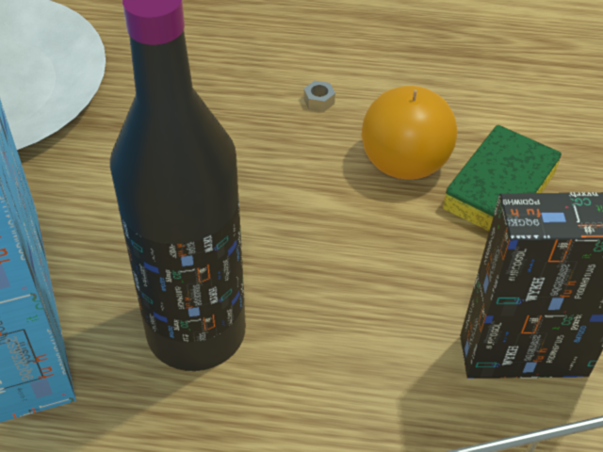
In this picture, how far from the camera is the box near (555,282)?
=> roughly 57.0 centimetres
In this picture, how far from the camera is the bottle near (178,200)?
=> roughly 51.6 centimetres
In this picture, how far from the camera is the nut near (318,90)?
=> roughly 84.7 centimetres
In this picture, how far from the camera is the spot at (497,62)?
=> roughly 88.6 centimetres
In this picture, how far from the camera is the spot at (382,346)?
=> roughly 67.8 centimetres
